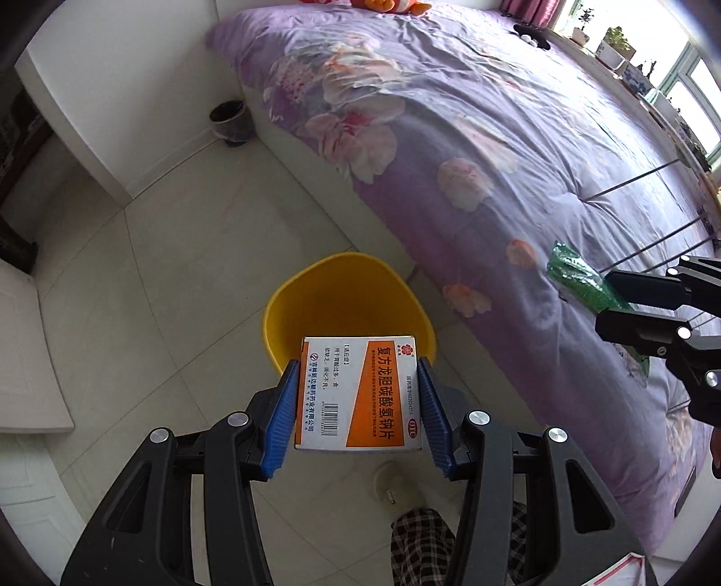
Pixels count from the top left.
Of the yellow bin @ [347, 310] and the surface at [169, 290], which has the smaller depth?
the yellow bin @ [347, 310]
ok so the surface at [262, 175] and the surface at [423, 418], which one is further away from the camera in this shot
the surface at [262, 175]
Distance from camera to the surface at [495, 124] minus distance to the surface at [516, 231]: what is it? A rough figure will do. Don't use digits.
eight centimetres
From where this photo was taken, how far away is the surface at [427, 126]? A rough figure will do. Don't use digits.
thirty-four centimetres
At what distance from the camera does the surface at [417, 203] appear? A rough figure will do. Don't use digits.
thirty-six centimetres
